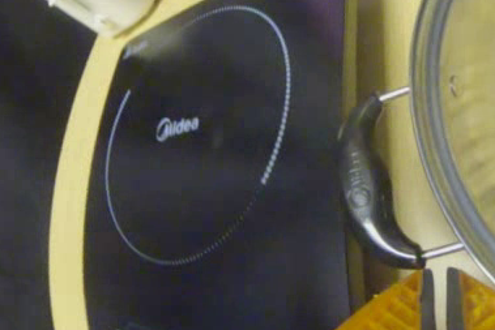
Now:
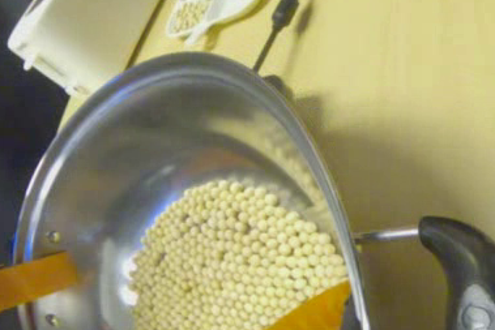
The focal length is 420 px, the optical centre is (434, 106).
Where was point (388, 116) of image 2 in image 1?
out of view
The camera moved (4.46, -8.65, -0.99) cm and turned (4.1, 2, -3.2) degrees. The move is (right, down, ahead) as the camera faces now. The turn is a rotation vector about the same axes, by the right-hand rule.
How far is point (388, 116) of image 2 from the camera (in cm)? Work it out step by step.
Match in image 1: out of view, so can't triangulate
Depth by eye ≈ 30.9 cm
